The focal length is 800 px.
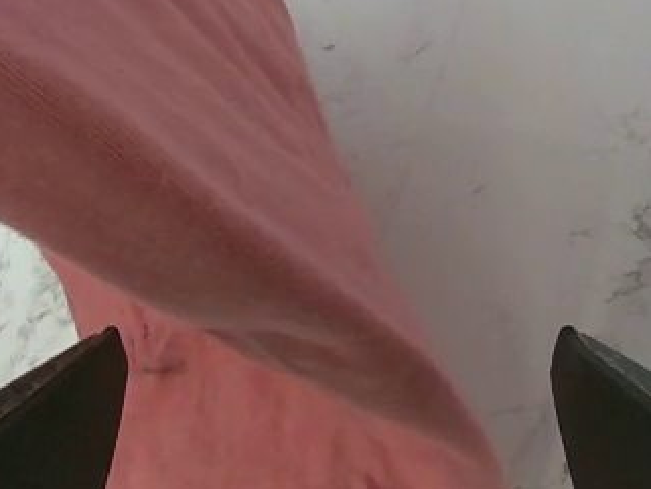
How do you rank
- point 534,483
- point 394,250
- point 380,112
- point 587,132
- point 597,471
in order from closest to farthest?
1. point 597,471
2. point 534,483
3. point 587,132
4. point 394,250
5. point 380,112

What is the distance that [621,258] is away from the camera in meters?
0.227

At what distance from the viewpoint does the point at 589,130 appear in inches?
9.62

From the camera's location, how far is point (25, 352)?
1.147ft

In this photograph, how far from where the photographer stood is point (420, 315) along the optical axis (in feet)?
0.836

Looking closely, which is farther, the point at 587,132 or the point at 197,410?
the point at 197,410

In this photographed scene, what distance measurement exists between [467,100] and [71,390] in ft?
0.612

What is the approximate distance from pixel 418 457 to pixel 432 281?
6.0 centimetres

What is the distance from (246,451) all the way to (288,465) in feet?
0.058

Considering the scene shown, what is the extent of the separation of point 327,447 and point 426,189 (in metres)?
0.091

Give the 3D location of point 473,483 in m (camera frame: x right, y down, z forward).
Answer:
(0.040, 0.064, 0.211)

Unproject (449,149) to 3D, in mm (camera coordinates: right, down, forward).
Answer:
(42, -32, 268)

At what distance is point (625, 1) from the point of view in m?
0.251

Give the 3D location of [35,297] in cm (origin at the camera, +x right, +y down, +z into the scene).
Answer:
(-12.9, 2.4, 35.7)

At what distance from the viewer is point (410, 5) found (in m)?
0.296

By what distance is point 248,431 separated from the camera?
10.40 inches

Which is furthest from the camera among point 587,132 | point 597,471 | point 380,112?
point 380,112

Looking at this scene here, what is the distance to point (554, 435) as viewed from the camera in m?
0.222

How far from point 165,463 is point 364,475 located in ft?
0.262

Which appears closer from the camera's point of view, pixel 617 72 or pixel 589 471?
pixel 589 471

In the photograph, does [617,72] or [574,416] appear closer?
[574,416]

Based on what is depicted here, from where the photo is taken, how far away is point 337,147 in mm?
293
